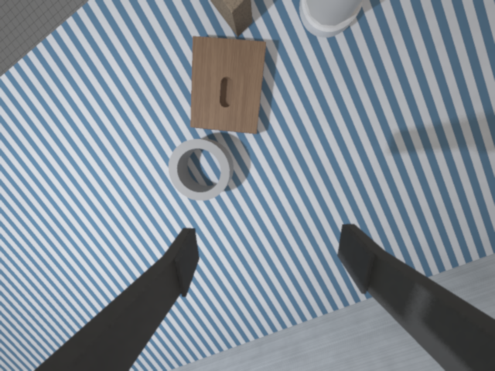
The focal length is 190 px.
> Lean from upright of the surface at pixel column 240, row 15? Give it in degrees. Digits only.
0
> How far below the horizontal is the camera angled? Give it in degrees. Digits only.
76
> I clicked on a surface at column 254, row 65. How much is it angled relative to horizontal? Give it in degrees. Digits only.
0
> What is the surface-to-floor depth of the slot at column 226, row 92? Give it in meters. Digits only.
0.014
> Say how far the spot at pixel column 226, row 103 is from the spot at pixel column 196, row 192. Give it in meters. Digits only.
0.162
